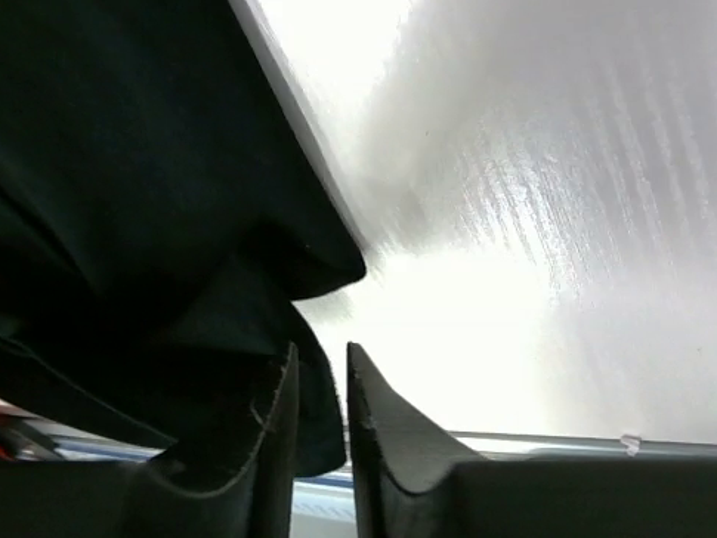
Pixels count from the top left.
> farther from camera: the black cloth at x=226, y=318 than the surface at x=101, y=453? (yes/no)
no
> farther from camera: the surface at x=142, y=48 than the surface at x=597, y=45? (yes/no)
yes
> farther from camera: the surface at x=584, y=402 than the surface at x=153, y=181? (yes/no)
yes
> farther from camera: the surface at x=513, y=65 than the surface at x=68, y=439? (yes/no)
no
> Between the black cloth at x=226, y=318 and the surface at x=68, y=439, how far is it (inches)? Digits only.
13.5
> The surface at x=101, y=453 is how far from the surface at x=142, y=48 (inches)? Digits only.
15.8
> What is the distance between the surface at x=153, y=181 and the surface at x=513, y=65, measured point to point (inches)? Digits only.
4.0
